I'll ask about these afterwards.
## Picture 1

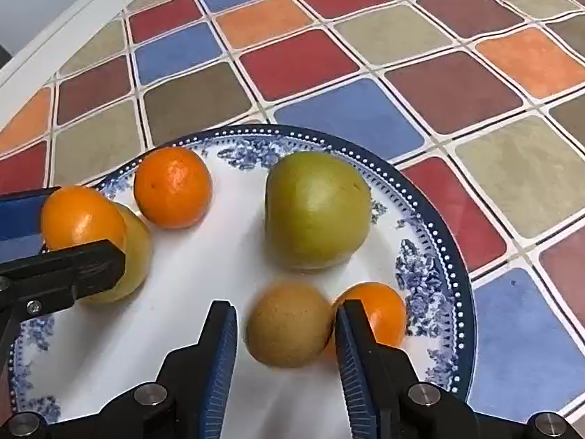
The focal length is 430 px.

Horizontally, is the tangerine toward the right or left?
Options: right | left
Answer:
left
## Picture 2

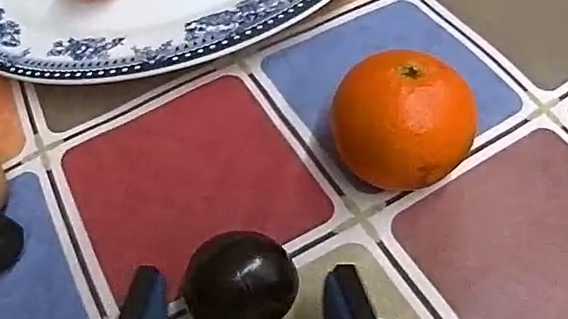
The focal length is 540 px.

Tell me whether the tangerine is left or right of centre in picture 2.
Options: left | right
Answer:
right
